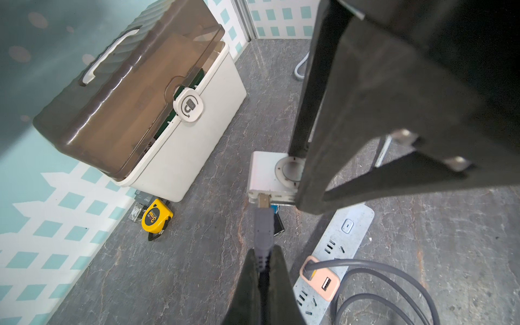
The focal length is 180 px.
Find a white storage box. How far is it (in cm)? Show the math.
Pixel: (165, 173)
Edge pixels: (147, 192), (239, 76)
Span in pixels = √((239 − 147)² + (192 − 76)²) = 148 px
Physical span ≈ 30.3 cm
Distance from the camera = focal length × physical span ÷ span in pixels = 180 × 30.3 ÷ 148 = 36.9 cm
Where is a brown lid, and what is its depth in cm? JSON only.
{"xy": [100, 122], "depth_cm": 24.7}
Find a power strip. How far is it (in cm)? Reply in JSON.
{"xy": [345, 231], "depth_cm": 25.1}
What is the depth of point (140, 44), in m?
0.271
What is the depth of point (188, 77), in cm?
32.4
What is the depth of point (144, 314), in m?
0.317
